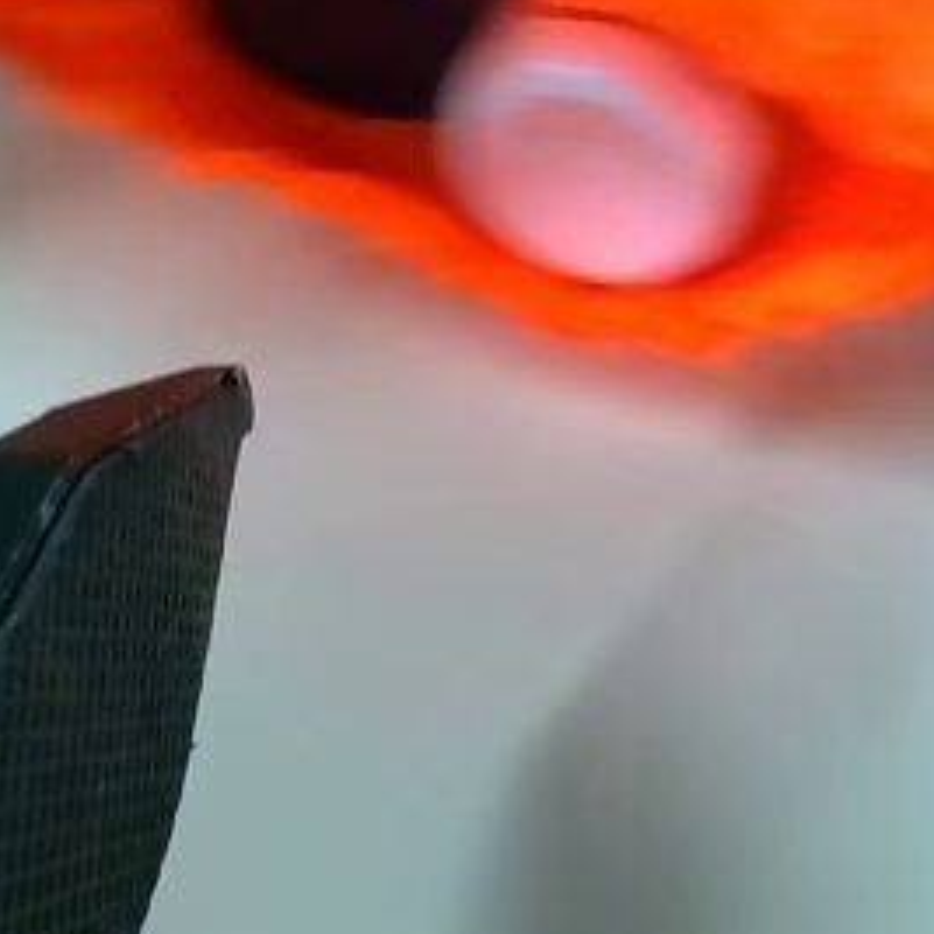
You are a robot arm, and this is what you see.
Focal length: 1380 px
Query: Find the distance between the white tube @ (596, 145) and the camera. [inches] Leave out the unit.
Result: 5.8
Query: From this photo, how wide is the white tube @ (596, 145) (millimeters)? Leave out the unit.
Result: 36
